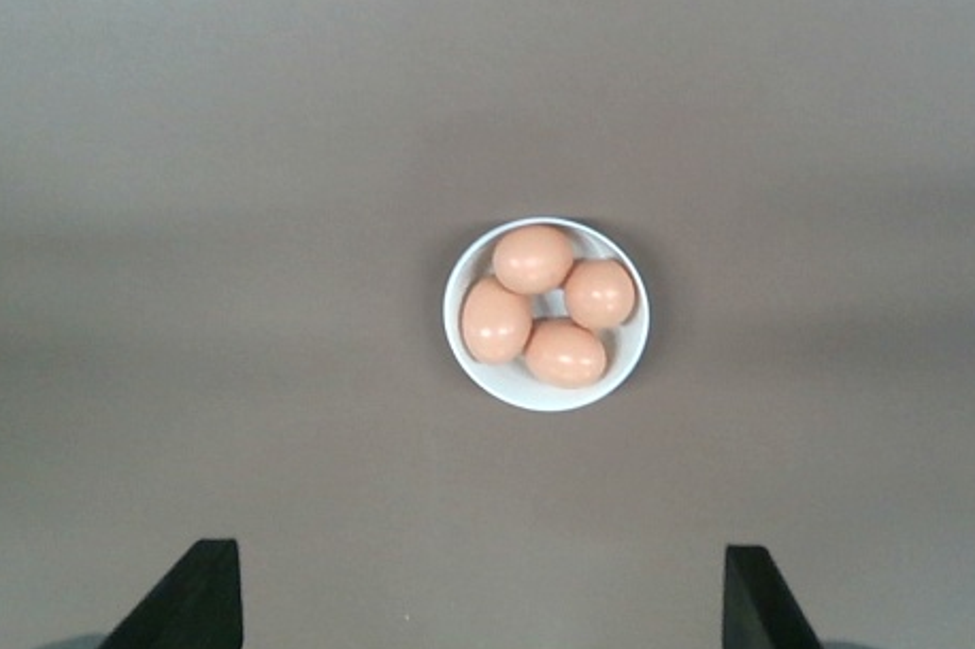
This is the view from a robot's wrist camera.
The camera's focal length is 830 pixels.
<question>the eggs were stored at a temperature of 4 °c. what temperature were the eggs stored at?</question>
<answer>the eggs were stored at 4 °c.</answer>
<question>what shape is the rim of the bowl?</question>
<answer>round, like a circle</answer>
<question>Left/right offset of the white bowl located at column 546, row 313 with respect to the end effector, in cm?</question>
<answer>1.5 to the right</answer>
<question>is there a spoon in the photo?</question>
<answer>no, there's no spoon in the photo.</answer>
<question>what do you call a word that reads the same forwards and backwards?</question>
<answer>a palindrome</answer>
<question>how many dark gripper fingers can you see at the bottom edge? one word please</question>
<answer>two</answer>
<question>At what distance from the camera does the white bowl located at column 546, row 313 appear, in cm? Leave out the unit.</question>
<answer>51.3</answer>
